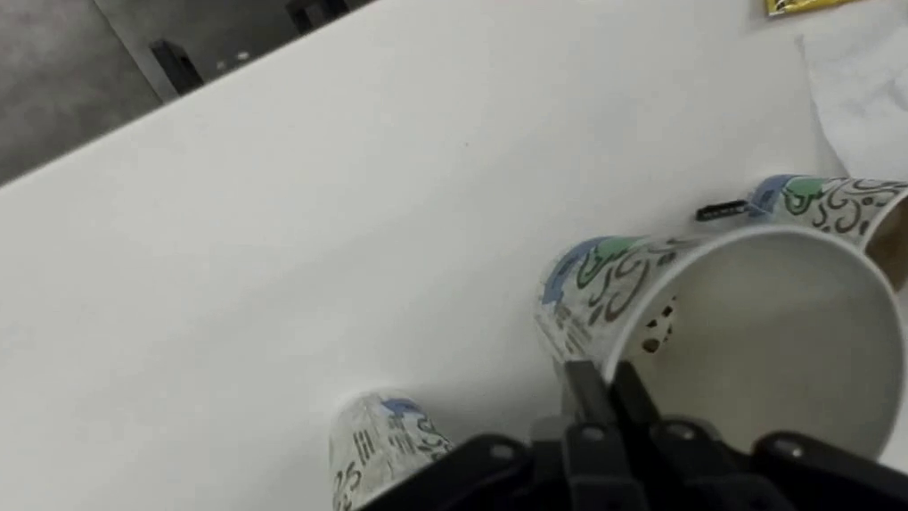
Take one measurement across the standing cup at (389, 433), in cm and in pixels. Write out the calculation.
Actual size ≈ 6.0 cm
Edges: (330, 471), (423, 412)
Size in pixels = √((423 - 330)² + (471 - 412)²) = 110 px
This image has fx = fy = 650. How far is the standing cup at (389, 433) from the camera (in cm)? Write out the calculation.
Depth = focal length × actual size / size in pixels = 650 × 6.0 / 110 = 35.5 cm
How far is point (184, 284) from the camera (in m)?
0.333
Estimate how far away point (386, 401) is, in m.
0.379
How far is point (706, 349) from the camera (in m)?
0.245
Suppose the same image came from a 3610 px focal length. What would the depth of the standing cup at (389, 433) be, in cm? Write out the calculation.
Depth = focal length × actual size / size in pixels = 3610 × 6.0 / 110 = 196.9 cm
